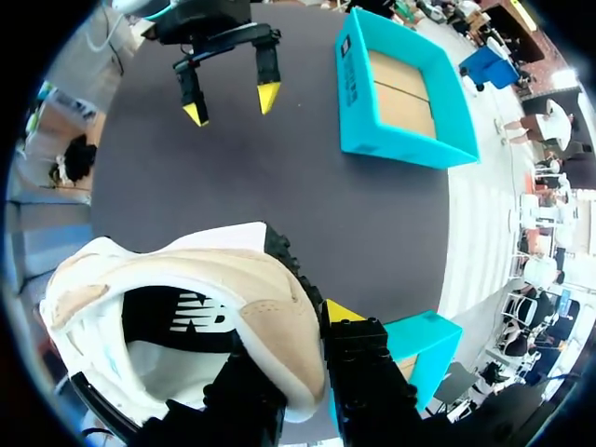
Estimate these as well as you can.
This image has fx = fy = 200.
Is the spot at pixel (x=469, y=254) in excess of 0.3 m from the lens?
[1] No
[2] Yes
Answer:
2
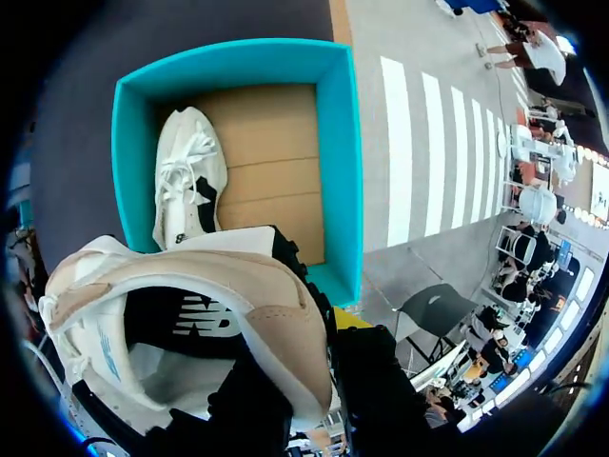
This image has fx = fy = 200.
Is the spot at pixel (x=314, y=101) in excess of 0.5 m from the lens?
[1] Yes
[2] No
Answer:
2
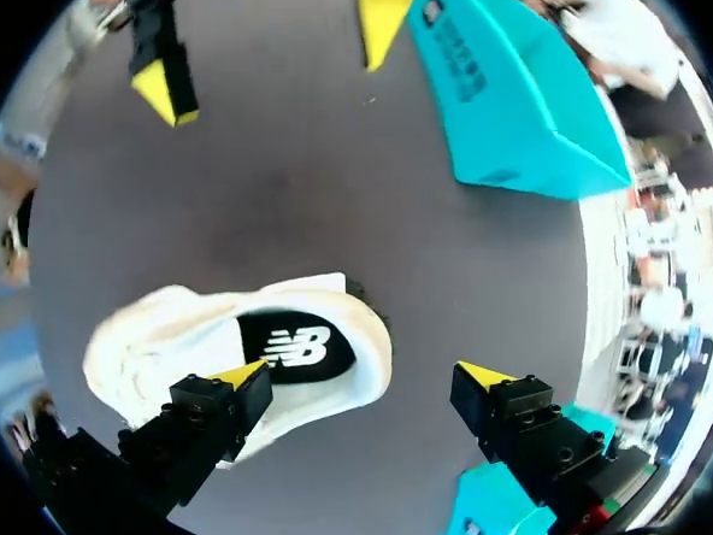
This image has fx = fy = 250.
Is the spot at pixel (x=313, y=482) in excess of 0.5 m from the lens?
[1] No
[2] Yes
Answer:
1
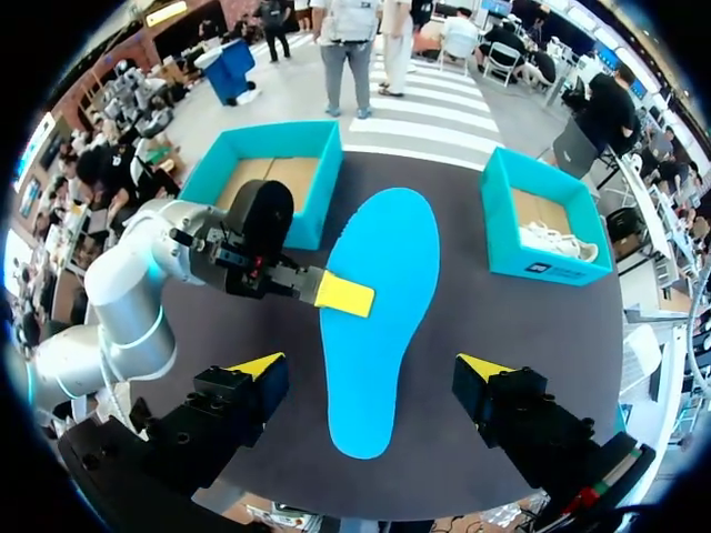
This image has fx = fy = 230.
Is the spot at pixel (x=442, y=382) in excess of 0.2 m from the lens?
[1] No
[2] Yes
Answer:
2
